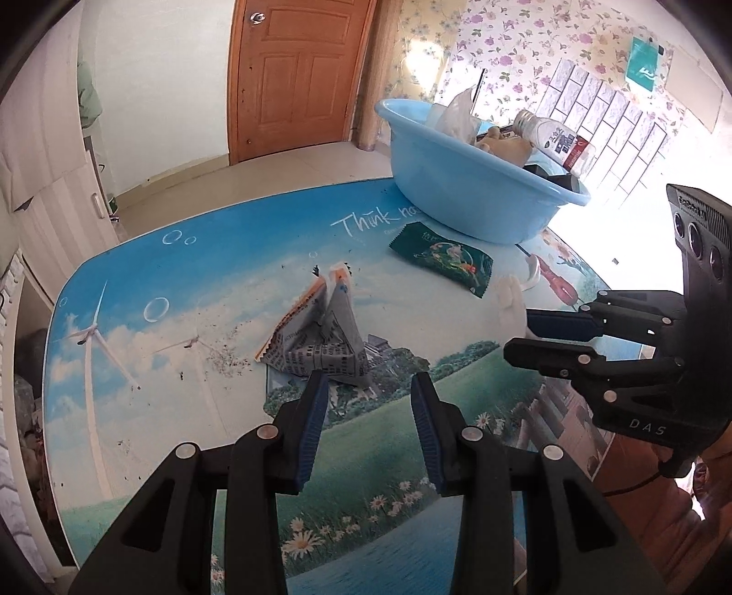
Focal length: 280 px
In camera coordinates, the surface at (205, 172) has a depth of 1229 millimeters.
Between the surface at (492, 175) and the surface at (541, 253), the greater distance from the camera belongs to the surface at (541, 253).
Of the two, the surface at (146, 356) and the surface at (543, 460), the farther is the surface at (146, 356).
